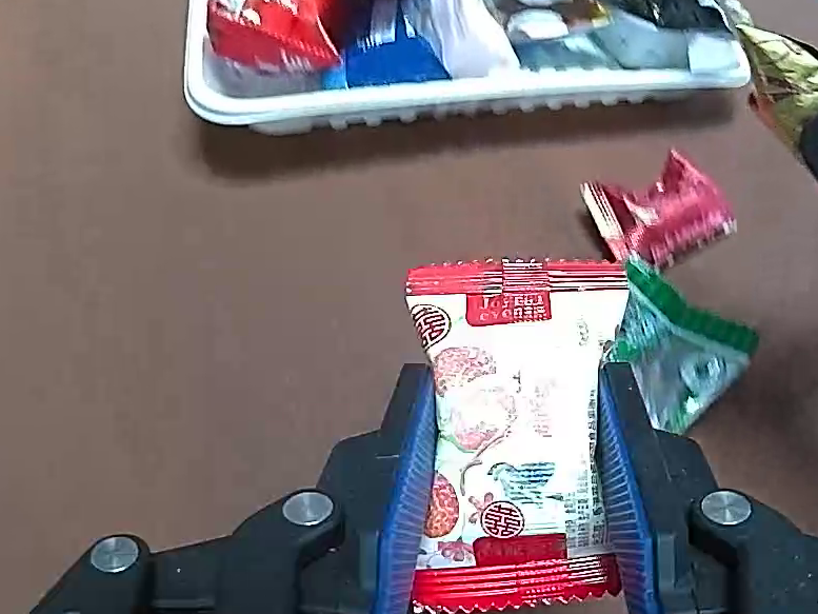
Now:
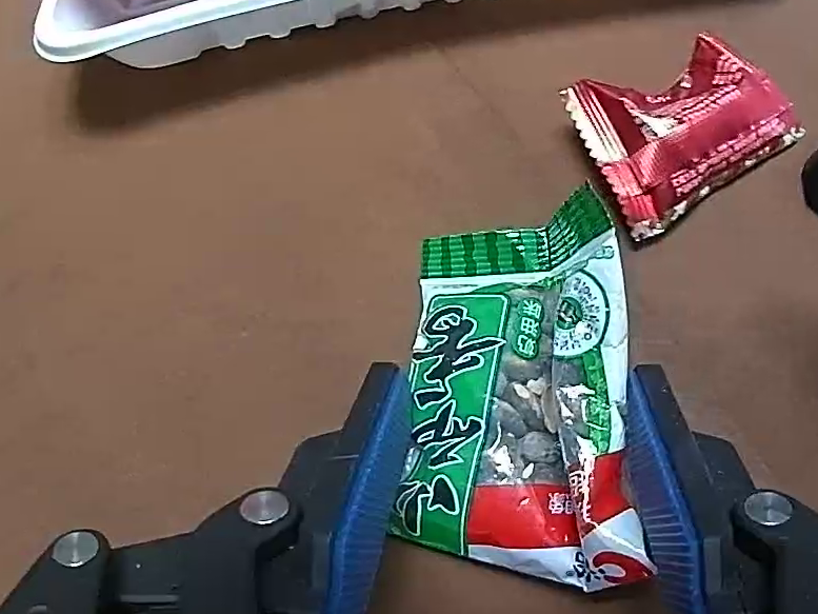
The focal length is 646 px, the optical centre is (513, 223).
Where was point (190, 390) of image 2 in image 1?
[329, 372]
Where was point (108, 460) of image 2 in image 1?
[264, 420]
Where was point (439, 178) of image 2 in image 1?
[496, 241]
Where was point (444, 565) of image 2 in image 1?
hidden
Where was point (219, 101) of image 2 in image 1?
[327, 167]
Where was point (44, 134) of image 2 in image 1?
[173, 171]
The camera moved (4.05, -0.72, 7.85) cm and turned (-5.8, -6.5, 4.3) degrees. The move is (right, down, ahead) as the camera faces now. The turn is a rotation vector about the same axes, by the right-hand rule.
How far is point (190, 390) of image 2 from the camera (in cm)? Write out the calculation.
Match in image 1: (329, 372)
Lens distortion: too large to triangulate
Estimated depth ≈ 13.1 cm
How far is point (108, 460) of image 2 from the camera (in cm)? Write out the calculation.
Match in image 1: (264, 420)
Lens distortion: too large to triangulate
Estimated depth ≈ 12.0 cm
